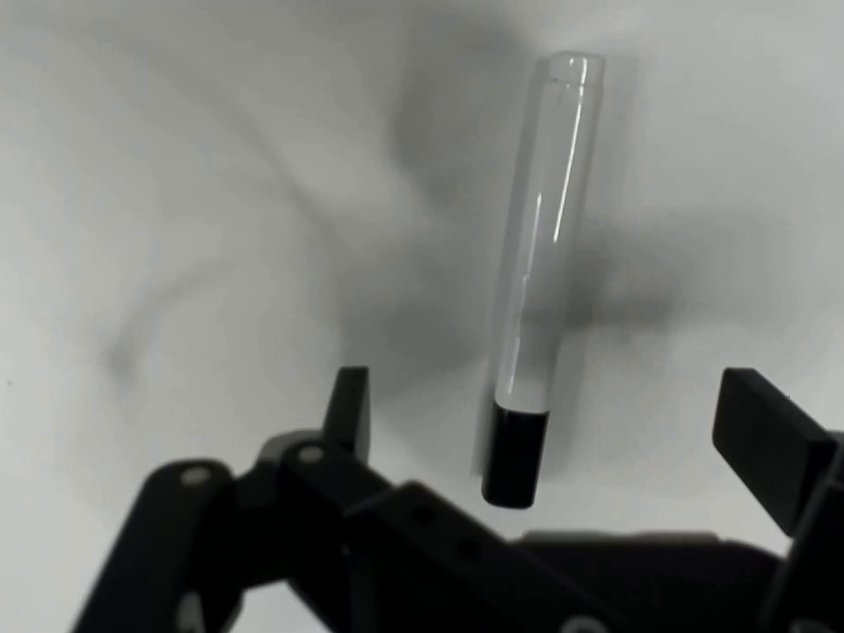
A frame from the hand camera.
### What distance is the marker near <541, 281> from the camera at (millimeters)? Answer in JSON.
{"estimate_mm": 203}

### How much length does the marker near <541, 281> have (millimeters)? Answer in JSON.
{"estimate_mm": 147}

### Do you know how wide the marker near <541, 281> is (millimeters)? Answer in JSON.
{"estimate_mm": 22}

